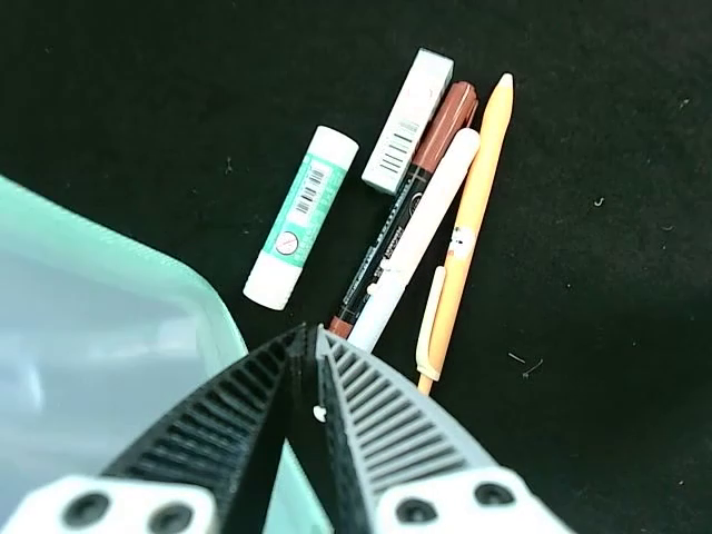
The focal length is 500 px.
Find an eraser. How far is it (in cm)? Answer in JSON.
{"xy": [408, 120], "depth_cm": 22.5}
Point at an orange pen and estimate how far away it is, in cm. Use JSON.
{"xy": [474, 211], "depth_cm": 22.1}
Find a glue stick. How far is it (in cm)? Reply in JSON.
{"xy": [300, 216], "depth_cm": 22.4}
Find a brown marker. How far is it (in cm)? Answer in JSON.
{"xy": [413, 188], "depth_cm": 22.5}
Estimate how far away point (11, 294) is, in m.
0.253
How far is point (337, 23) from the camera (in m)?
0.245
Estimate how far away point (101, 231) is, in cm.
25.1
